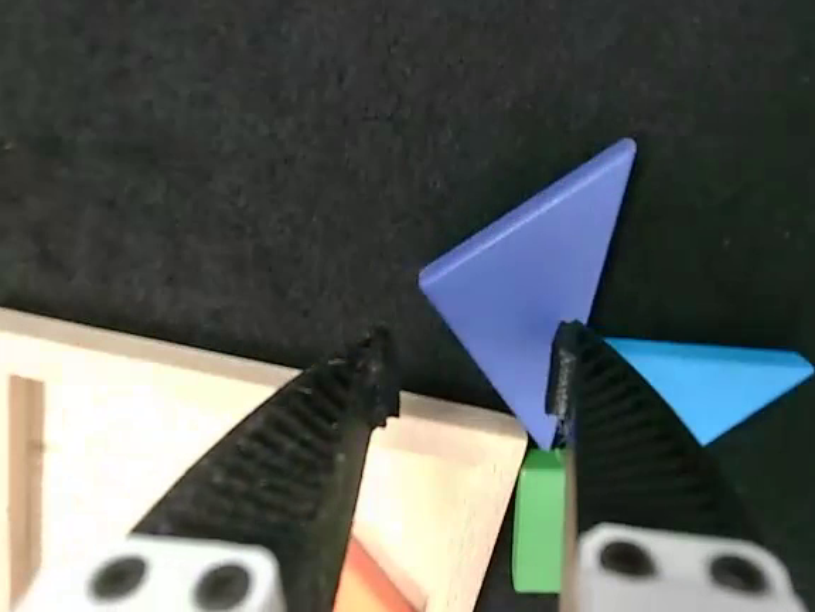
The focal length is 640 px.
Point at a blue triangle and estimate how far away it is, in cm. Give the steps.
Location: (524, 275)
Edge pixels: (448, 253), (593, 295)
Size in pixels = √((593 − 448)² + (295 − 253)²) = 151 px
True size ≈ 3.1 cm
Depth = focal length × true size / size in pixels = 640 × 3.1 / 151 = 13.1 cm
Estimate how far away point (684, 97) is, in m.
0.122
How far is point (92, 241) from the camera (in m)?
0.137
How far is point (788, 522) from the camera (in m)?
0.155
